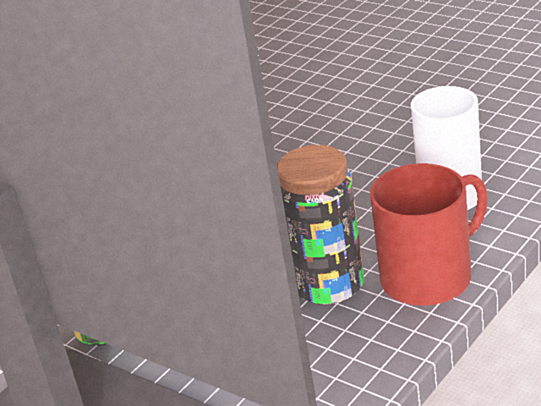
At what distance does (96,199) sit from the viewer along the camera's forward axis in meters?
0.769

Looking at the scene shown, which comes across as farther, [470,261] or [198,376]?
[470,261]

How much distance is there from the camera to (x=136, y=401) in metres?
1.016

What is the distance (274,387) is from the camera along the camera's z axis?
76.7 cm

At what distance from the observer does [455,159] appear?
3.798 ft

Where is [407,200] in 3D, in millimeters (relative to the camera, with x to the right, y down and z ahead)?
(131, -2, 1115)

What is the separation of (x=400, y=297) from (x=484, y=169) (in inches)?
9.14

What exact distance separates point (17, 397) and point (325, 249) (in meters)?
0.302

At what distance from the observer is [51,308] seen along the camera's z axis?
880 mm

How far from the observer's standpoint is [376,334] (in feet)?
3.470

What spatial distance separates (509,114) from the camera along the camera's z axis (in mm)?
1335

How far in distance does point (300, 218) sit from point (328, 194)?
35mm

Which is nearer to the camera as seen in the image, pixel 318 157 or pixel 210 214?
pixel 210 214

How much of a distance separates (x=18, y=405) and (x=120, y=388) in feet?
0.364

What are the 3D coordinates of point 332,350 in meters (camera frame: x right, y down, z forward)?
(0.056, 0.132, 1.048)

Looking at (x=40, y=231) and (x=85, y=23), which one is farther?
(x=40, y=231)

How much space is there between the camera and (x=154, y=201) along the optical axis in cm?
73.3
